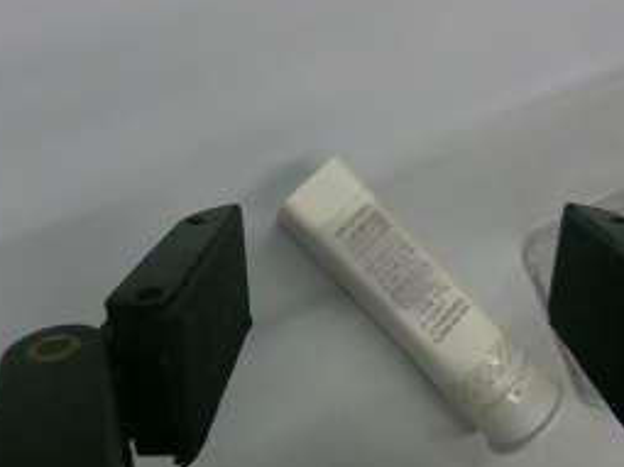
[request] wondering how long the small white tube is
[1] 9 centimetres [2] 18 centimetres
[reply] 1
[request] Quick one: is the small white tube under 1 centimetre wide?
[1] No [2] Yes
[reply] 1
